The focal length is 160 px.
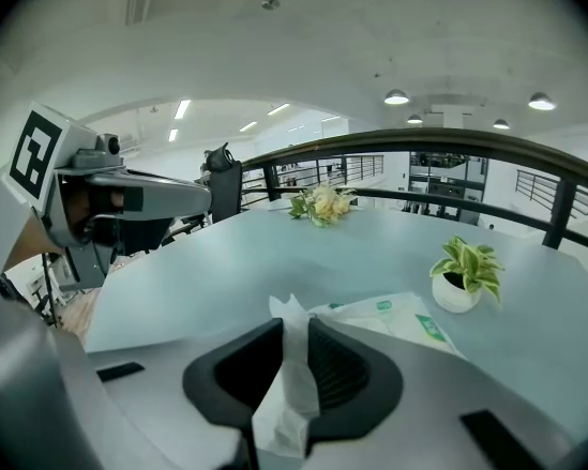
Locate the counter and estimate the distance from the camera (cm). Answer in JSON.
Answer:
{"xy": [223, 260], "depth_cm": 33.0}

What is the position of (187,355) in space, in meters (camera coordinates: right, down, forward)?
(-0.123, 0.136, 0.138)

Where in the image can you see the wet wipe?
[288, 383]

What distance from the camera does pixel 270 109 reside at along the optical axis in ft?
16.060

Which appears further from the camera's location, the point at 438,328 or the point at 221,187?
the point at 221,187

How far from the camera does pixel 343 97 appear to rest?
128.73 inches

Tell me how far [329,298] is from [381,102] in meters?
6.811

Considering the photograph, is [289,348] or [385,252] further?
[385,252]

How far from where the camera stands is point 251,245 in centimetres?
37.7

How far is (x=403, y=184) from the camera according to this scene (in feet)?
19.117

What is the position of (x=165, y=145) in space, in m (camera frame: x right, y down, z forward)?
(-4.413, -3.121, 4.341)

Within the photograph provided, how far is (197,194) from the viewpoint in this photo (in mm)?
127

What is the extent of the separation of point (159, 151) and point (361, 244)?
6.872 m

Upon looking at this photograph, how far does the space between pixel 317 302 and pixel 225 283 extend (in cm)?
16.1

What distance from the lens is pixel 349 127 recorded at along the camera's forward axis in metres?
4.410

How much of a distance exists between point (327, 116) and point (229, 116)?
322.3 centimetres

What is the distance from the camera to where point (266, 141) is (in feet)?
18.773

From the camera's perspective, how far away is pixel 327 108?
126.76 inches

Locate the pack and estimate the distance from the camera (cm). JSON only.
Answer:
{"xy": [396, 320], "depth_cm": 12.3}

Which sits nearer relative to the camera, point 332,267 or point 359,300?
point 359,300
